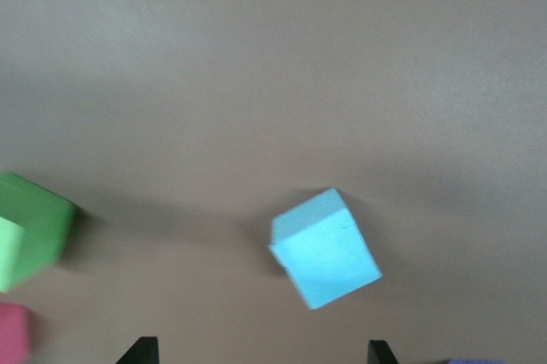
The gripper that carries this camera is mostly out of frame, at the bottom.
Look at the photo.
Query: Please report the left/right offset of the red block at pixel [7, 342] from the gripper. Use cm. Number only. Count right as positive.
Result: -24.3
Query: How far away from the fingertips is the light blue block at pixel [323, 249] in cm? Number only.
Result: 10.5
Query: Horizontal alignment with the green block at pixel [22, 229] requires moving which way, left or right?
Result: left
Query: Distance the end effector must still advance to draw level with the red block at pixel [7, 342] in cm? Number only.
Result: 15.1
Query: on the wrist cam picture how far up or down is the green block at pixel [22, 229] from where the fingers aim
Use cm. Number only. Positive means down.
Result: -5.1
